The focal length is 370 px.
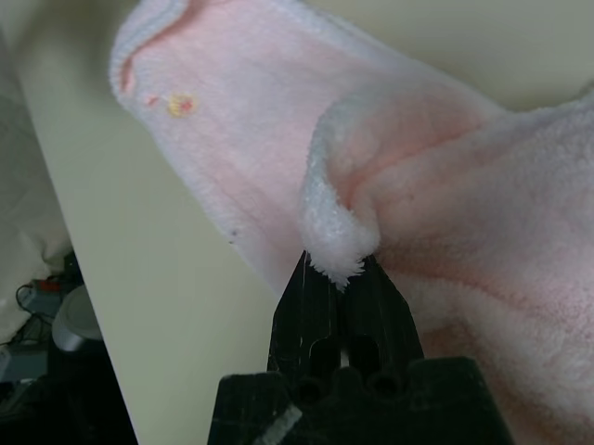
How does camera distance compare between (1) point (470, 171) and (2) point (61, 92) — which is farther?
(2) point (61, 92)

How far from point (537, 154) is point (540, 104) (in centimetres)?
4.3

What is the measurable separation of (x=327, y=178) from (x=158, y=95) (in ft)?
0.436

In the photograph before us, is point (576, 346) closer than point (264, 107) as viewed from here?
Yes

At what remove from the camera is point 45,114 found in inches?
11.38

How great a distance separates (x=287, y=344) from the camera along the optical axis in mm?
83

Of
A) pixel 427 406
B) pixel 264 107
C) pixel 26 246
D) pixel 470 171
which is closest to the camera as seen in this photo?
pixel 427 406

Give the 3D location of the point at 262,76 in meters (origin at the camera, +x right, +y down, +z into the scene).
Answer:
(-0.015, -0.072, 0.179)

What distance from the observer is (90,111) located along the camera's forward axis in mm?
262

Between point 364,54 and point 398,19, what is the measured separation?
31mm

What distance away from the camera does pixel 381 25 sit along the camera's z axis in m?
0.183

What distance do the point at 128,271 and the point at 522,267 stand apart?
186 millimetres

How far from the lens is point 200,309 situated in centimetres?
17.5

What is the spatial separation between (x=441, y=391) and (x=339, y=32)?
0.170 metres

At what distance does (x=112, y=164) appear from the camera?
0.767 feet

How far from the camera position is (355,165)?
128 millimetres

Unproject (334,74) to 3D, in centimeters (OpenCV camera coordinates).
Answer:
(2.0, -7.0, 17.2)

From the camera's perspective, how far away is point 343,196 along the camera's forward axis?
0.409 feet

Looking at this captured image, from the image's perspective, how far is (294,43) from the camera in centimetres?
18.6

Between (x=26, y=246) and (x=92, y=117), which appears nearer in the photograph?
(x=92, y=117)

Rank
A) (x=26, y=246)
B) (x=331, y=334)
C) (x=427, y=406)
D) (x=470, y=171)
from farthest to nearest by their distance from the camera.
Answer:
(x=26, y=246) → (x=470, y=171) → (x=331, y=334) → (x=427, y=406)

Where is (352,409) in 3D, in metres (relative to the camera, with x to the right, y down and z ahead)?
(0.010, 0.032, 0.062)

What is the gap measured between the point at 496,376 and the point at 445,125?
8.6cm
